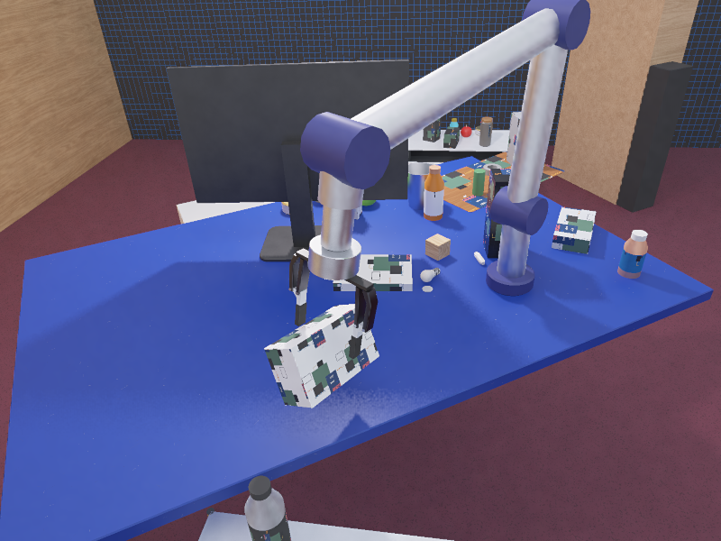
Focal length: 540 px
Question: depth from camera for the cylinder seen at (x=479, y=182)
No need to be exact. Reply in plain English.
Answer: 1.6 m from the camera.

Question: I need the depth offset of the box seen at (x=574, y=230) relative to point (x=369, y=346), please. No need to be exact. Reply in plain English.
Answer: Approximately 0.4 m.

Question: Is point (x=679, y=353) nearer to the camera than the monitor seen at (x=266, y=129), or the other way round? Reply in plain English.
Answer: The closer one is the monitor seen at (x=266, y=129).

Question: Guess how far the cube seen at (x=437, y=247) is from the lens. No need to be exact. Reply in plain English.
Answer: That's 1.3 m.

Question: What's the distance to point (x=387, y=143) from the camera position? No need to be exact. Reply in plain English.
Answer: 0.7 m from the camera.

